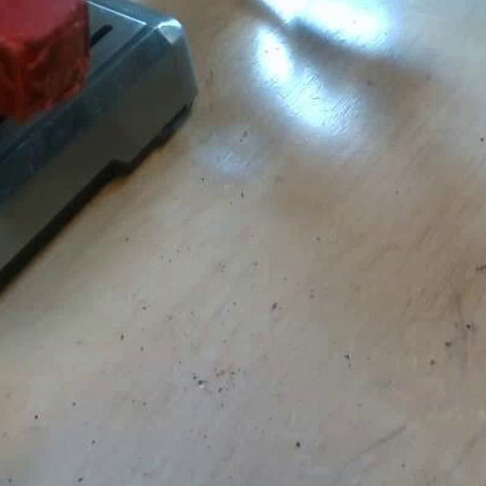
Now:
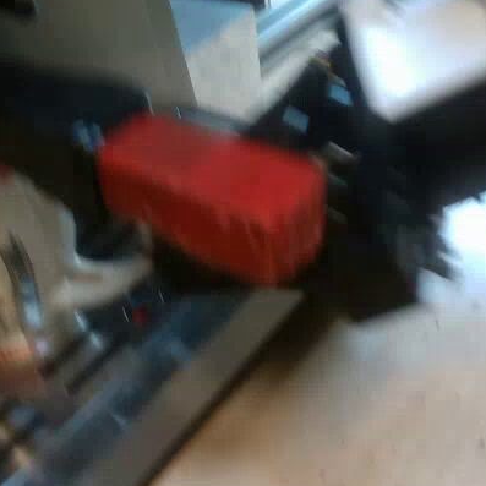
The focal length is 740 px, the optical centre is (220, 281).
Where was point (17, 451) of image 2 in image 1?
out of view
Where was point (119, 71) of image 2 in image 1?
out of view
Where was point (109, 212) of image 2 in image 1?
out of view
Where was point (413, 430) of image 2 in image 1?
[212, 294]
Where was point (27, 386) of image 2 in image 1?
out of view
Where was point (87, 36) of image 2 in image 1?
out of view
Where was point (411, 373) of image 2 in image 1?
[216, 242]
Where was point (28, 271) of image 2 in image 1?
out of view
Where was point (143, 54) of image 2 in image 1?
out of view
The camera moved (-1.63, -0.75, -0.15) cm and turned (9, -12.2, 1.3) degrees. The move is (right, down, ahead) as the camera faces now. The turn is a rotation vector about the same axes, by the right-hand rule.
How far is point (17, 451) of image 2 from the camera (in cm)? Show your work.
In image 1: out of view, so can't triangulate
Depth by eye: about 27.3 cm
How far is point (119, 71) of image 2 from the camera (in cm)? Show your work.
In image 1: out of view, so can't triangulate
Depth by eye: about 38.4 cm
